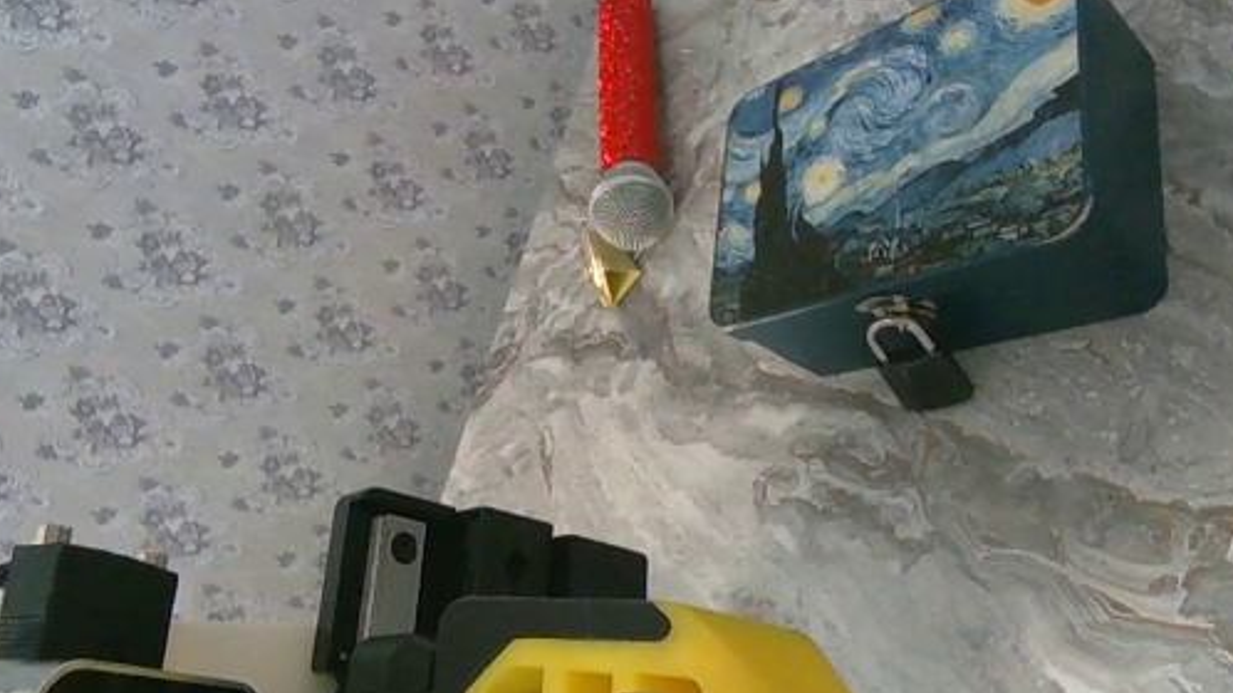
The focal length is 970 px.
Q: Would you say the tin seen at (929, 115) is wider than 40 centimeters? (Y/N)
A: N
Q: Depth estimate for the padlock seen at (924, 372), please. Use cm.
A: about 40.9 centimeters
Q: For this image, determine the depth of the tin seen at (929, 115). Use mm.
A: about 384 millimeters
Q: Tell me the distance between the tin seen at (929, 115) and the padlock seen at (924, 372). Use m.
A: about 0.105 meters
